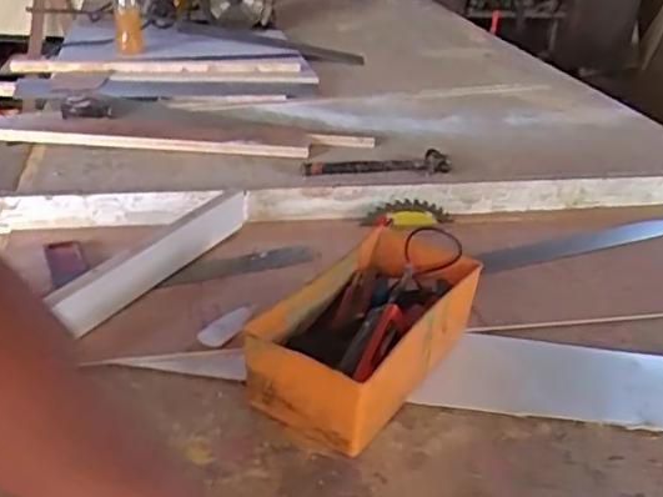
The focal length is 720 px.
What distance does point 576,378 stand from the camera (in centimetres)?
69.9

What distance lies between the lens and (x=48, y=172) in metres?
1.071

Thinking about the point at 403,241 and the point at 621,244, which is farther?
the point at 621,244

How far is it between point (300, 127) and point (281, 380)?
0.797 m

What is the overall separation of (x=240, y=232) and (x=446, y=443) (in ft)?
1.405

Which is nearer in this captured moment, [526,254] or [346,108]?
[526,254]

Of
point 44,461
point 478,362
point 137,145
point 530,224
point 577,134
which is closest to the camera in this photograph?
point 44,461

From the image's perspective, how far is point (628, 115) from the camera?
1550 mm

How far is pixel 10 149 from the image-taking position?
1157mm

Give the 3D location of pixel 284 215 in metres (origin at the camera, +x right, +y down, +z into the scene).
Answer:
(-0.064, -0.045, 0.974)

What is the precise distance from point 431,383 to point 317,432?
0.140 m

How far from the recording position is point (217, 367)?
0.686 metres

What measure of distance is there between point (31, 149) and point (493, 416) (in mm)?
850

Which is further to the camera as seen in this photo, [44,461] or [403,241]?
[403,241]

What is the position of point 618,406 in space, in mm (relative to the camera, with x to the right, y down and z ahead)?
(267, 147, 665)

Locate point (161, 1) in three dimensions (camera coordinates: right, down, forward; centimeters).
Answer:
(-44.3, -64.3, 187.1)

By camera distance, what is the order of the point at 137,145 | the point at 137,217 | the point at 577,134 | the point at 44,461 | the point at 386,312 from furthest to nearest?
1. the point at 577,134
2. the point at 137,145
3. the point at 137,217
4. the point at 386,312
5. the point at 44,461

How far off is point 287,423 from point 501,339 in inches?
10.53

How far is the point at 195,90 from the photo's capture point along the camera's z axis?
1.460 meters

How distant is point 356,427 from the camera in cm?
56.8

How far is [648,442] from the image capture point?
0.635m

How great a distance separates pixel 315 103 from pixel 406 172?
0.365 meters

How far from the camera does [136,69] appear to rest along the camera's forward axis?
1.502 metres
